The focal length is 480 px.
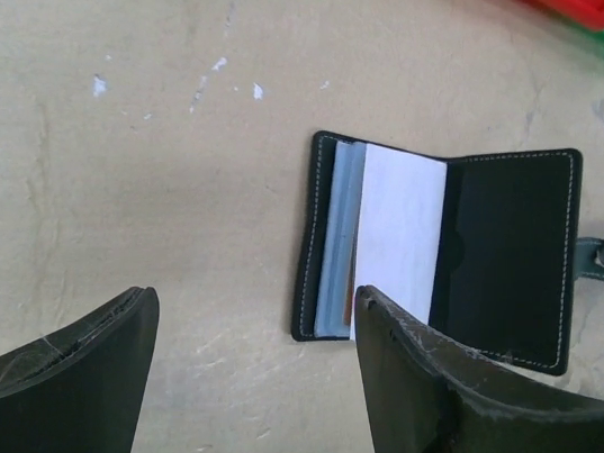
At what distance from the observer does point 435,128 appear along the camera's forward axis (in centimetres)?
27.9

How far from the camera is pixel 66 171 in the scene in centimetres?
19.1

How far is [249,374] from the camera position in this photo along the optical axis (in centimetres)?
23.3

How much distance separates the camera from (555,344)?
22.5 centimetres

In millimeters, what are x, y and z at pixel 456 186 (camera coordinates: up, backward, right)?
(22, -264, 83)

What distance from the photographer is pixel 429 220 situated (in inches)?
10.23

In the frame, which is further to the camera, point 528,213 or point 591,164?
point 591,164

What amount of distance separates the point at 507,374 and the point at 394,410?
0.089 feet

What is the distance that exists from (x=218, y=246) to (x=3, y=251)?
0.087 meters

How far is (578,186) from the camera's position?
22.7 cm

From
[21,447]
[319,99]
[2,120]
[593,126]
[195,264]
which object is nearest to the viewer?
[21,447]

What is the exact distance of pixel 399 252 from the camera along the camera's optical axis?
250 mm

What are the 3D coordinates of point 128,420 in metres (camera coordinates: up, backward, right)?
(-0.048, -0.118, -0.043)

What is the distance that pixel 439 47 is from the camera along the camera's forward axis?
27.7 cm

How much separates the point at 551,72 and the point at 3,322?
34.3cm

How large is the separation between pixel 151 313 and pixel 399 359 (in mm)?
75

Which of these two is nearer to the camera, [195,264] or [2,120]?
[2,120]

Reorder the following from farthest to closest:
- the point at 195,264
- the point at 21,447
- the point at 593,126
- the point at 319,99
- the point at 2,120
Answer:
the point at 593,126 → the point at 319,99 → the point at 195,264 → the point at 2,120 → the point at 21,447

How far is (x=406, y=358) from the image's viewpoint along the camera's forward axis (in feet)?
0.304

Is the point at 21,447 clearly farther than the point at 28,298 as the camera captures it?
No

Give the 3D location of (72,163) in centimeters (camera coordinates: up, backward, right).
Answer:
(2.6, -19.1, -9.4)

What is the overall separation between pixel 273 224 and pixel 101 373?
0.469ft

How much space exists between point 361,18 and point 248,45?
6.8cm
